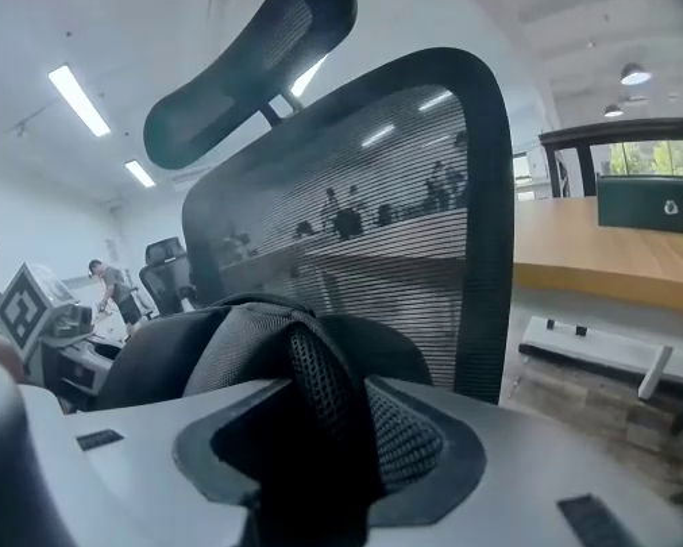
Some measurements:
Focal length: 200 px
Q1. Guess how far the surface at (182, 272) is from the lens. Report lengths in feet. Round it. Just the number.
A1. 5

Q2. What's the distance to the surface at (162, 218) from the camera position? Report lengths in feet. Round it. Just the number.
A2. 13

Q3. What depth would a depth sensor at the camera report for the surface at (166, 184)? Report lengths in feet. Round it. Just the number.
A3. 12

